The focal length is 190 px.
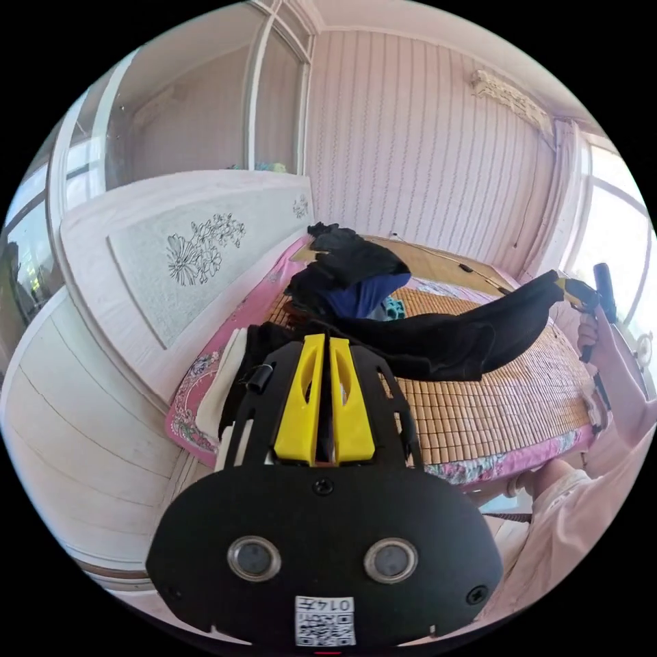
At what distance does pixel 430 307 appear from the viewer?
961 mm

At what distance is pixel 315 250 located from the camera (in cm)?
149.1

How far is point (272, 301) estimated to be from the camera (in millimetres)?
897

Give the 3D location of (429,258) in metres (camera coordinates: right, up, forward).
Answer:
(0.908, 0.700, 1.575)

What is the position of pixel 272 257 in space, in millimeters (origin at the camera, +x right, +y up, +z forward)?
(-382, 492, 1156)

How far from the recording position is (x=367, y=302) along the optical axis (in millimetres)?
608

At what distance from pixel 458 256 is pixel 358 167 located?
1.439m

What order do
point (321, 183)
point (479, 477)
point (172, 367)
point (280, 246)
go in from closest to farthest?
point (479, 477) → point (172, 367) → point (280, 246) → point (321, 183)

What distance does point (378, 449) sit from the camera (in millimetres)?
60

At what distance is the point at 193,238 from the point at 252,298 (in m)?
0.428

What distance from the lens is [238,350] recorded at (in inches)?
18.37

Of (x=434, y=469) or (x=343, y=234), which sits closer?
(x=434, y=469)

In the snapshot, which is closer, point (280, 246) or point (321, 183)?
point (280, 246)

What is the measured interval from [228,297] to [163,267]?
352 millimetres

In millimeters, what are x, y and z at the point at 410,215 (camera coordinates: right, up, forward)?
(834, 1248, 1718)

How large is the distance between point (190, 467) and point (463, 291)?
80.66 inches

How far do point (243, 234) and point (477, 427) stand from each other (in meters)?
1.235

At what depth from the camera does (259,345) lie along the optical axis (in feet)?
1.558

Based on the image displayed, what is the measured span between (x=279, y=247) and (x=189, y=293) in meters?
0.830

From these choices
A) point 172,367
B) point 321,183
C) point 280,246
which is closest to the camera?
point 172,367

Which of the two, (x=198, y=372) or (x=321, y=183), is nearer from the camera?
(x=198, y=372)

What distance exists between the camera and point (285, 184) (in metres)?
1.153

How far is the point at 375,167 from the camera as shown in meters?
1.487
